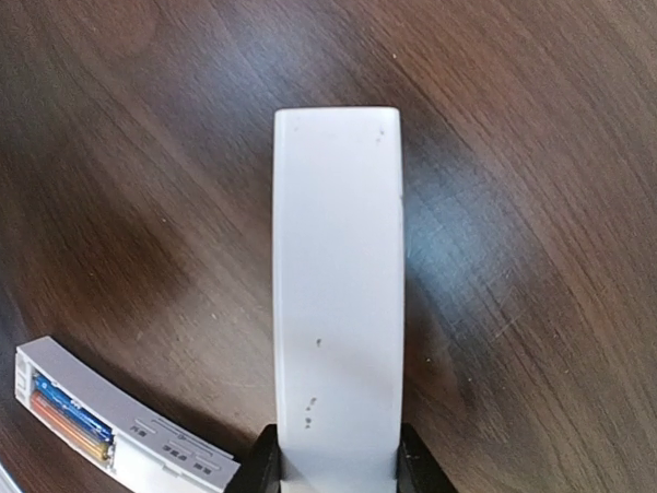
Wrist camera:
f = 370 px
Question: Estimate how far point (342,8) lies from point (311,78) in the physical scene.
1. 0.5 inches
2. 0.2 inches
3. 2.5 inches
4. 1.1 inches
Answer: 4

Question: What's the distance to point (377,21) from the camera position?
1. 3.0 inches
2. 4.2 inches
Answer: 2

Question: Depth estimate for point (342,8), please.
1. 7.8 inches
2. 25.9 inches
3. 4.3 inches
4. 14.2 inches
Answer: 3

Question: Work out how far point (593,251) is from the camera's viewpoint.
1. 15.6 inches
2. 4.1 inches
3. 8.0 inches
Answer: 2

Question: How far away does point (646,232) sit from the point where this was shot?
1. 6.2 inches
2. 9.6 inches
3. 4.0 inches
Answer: 3

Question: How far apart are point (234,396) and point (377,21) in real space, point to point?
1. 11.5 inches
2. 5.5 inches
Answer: 2

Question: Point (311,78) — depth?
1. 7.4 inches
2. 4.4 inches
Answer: 2

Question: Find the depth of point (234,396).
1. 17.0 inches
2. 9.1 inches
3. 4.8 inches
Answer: 3

